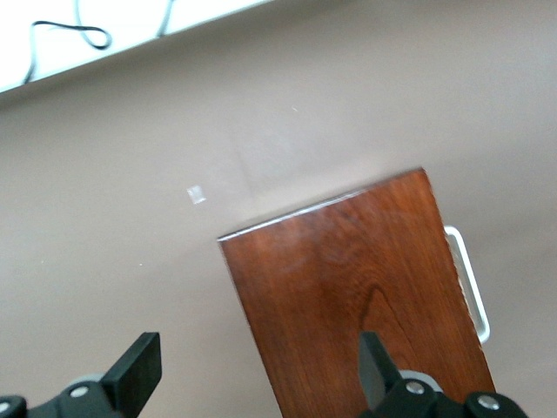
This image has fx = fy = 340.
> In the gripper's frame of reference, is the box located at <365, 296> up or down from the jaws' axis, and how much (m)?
down by 0.057 metres
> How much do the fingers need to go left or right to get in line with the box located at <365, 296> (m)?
right by 0.109 metres
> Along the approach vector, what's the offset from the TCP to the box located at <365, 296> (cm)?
~22.9 centimetres
